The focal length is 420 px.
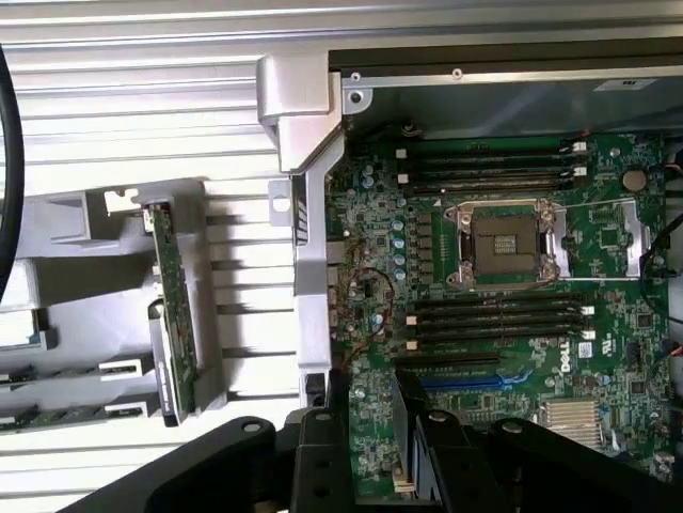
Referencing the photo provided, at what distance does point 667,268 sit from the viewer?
0.357 metres

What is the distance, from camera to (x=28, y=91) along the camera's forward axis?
37.1cm

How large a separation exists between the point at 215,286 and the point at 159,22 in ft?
0.786

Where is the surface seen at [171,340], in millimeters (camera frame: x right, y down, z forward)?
(-120, 56, 297)

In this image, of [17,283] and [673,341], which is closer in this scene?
[17,283]

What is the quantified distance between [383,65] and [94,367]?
34.5cm

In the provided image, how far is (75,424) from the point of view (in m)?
0.358

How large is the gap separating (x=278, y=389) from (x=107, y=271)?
0.173 m

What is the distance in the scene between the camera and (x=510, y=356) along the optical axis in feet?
1.185

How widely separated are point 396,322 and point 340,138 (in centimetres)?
18.7

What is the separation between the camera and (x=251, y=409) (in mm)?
378

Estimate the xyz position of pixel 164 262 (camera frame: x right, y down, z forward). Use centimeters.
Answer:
(-12.8, 0.1, 30.4)

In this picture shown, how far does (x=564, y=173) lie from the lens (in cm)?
35.1

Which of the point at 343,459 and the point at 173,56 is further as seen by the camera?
the point at 173,56

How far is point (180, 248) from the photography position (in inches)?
14.34

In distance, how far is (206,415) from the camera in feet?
1.237

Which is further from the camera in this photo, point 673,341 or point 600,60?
point 673,341

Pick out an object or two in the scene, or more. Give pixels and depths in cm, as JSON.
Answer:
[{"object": "processor socket", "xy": [506, 244], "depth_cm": 35.7}, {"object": "dark expansion card", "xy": [172, 309], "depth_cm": 30.8}]
